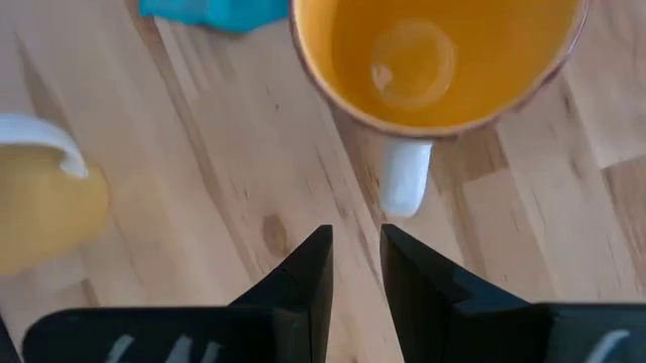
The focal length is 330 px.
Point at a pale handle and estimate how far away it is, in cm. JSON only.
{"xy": [405, 176], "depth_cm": 12.0}
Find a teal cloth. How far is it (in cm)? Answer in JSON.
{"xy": [234, 15], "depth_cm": 20.0}
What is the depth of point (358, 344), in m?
0.22
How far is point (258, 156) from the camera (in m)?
0.22
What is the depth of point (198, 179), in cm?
22.5
